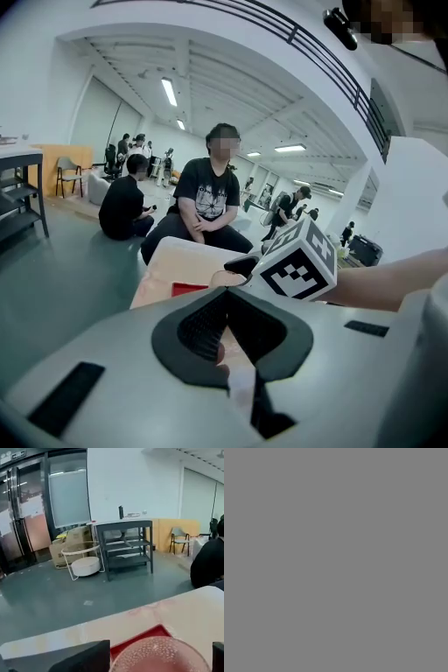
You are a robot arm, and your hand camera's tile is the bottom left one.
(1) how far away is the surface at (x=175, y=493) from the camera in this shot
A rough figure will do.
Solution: About 257 centimeters.
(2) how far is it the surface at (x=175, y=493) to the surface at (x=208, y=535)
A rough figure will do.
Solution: About 194 centimeters.
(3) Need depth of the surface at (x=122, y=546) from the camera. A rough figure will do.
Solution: About 166 centimeters.
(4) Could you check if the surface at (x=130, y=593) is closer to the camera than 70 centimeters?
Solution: Nope.
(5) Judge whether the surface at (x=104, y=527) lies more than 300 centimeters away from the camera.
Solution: Nope.
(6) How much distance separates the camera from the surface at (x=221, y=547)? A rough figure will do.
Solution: About 79 centimeters.
